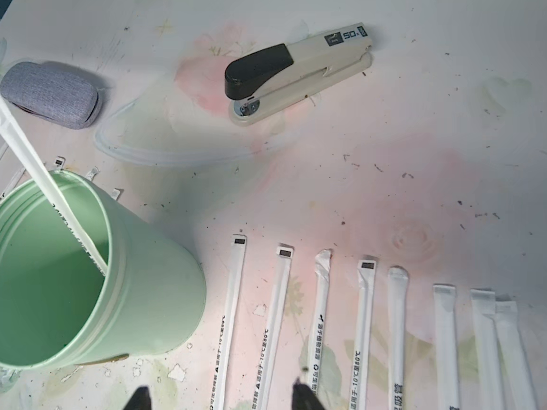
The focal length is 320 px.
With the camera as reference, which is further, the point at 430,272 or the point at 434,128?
the point at 434,128

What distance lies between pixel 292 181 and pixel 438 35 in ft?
0.676

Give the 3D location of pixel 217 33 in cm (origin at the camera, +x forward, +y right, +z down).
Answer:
(41.2, -7.5, -20.5)

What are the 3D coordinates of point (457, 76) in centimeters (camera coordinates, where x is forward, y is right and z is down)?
(35.4, 17.2, -11.5)

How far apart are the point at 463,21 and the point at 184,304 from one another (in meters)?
0.382

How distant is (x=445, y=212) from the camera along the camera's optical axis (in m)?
0.311

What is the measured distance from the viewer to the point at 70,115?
1.188 feet

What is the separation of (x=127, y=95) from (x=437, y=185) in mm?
362

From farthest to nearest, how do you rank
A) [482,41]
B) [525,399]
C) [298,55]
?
[482,41]
[298,55]
[525,399]

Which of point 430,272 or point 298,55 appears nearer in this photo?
point 430,272

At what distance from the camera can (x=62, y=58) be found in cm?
43.6

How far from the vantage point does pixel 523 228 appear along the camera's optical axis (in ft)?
0.988

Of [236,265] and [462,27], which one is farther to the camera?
[462,27]

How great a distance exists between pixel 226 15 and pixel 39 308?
1.261 ft

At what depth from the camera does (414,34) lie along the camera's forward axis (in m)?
0.376

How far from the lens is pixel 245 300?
0.298 metres

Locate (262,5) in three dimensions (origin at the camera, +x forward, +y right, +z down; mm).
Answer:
(418, -18, -234)

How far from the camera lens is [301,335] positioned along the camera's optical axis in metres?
0.285

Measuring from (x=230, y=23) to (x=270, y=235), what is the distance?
268mm

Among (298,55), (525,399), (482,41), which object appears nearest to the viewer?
(525,399)

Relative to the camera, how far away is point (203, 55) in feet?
1.322

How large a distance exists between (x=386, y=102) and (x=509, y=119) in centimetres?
10.0

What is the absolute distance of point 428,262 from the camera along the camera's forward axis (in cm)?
29.8
